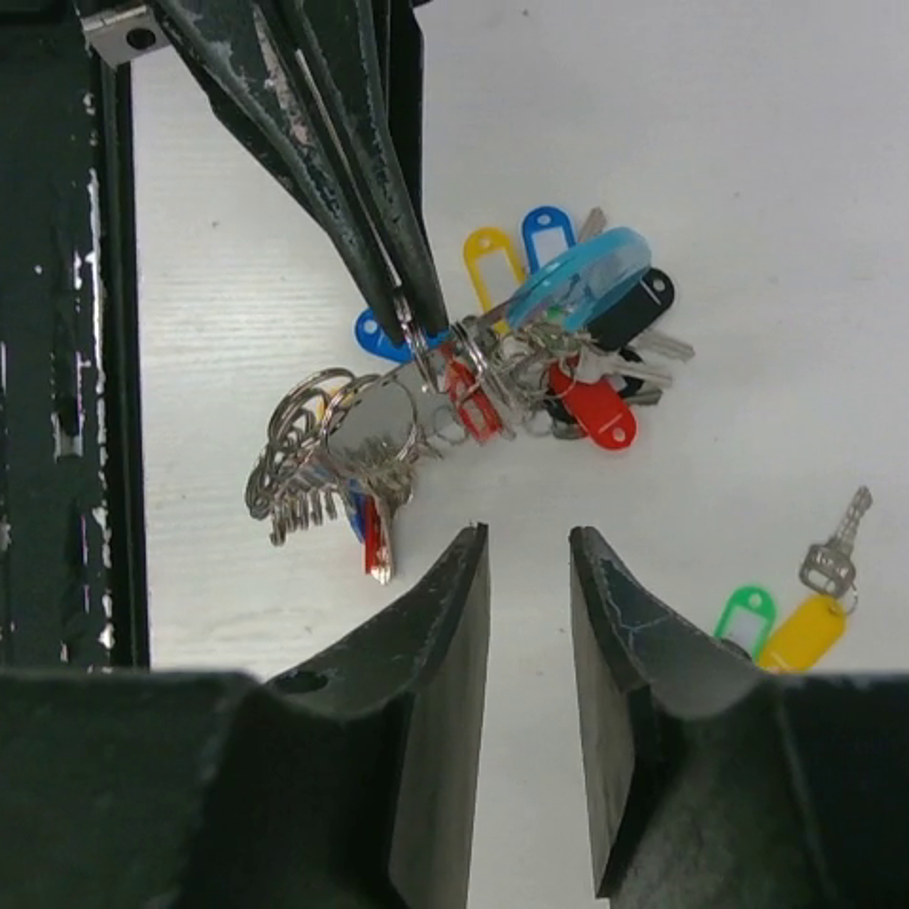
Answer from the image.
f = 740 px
Reading the image from left to right, which do you come to first, the yellow tag at (815, 625) or the red tag at (597, 406)?
a: the yellow tag b: the red tag
b
To push the red tag at (597, 406) out of the shot without it ever being centred, should the camera turn right or left?
a: right b: left
b
If the screen darkens row by row starting at the bottom, which of the green tag at (748, 620) or the red tag at (597, 406) goes dark first?
a: the red tag b: the green tag
b
If this image were split down the middle into two tiles, which tile would lack the green tag at (748, 620), left or right?
a: left b: right
a
Imagine arms parked at each side of the frame. Which arm, right or left, would need to stretch less to reach the yellow tag at (815, 625)?
a: right b: left
a
